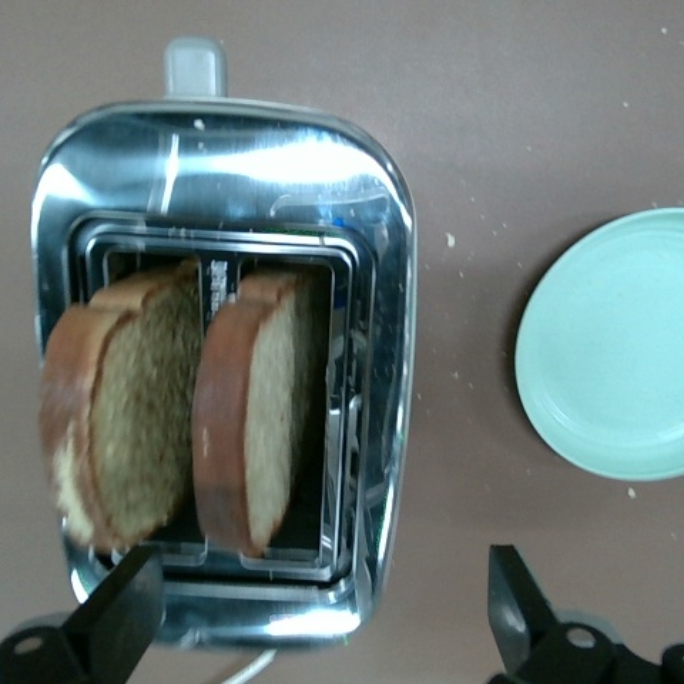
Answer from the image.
- To push the bread slice at pixel (121, 356) out of the shot without it ever being centred, should the camera turn left or right?
A: right
B: left
- A
- Would a gripper entering from the left border of the photo reach the blue plate at pixel (660, 341) sooner than one entering from the right border?
A: no
B: yes
- A
